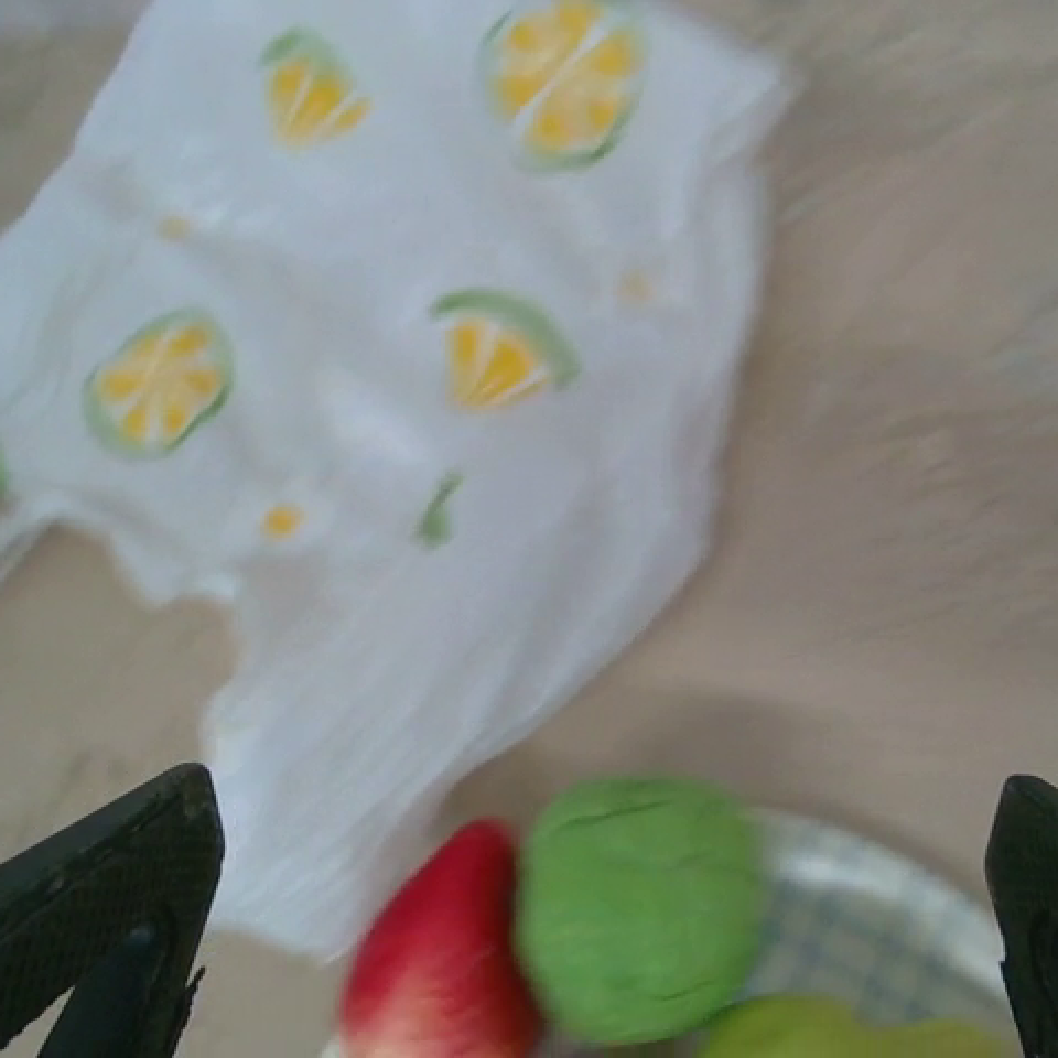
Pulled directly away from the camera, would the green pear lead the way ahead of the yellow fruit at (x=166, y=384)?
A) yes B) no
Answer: B
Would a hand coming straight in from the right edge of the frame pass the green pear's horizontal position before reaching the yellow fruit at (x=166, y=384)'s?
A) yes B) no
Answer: A
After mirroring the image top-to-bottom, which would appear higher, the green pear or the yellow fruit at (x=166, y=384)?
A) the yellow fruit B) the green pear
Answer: B
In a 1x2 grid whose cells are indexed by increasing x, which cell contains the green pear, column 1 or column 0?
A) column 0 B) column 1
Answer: B
